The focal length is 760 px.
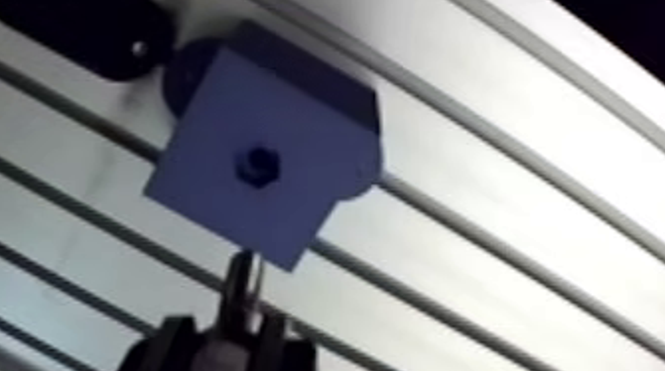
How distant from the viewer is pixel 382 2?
0.356m

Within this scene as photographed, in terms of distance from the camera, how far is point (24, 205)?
0.401 meters

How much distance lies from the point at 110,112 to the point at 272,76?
12.1 cm

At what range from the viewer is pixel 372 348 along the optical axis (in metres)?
0.428

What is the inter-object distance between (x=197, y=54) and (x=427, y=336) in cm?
20.1

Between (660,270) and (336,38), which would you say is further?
(660,270)

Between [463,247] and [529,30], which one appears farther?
[463,247]

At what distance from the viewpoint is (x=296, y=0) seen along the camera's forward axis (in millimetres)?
357

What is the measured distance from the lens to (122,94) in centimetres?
37.7

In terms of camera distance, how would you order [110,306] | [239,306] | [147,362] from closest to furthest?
1. [147,362]
2. [239,306]
3. [110,306]

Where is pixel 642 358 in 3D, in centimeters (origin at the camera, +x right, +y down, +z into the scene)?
(18.8, 10.2, 42.6)

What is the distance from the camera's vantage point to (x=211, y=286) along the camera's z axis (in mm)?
420

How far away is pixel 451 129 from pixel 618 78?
3.54 inches

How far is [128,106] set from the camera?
14.92 inches

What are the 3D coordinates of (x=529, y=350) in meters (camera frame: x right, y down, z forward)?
(0.114, 0.095, 0.425)

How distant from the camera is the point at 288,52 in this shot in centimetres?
34.5

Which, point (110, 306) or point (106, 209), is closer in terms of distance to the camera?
point (106, 209)

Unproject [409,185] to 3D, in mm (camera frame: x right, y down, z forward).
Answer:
(40, 0, 390)

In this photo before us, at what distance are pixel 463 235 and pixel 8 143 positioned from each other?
25.1 centimetres

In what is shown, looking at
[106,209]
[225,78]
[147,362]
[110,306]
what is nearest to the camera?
[147,362]

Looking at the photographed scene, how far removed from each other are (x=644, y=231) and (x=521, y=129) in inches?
3.92

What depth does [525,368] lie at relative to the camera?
0.432 meters

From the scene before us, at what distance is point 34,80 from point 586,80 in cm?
28.8
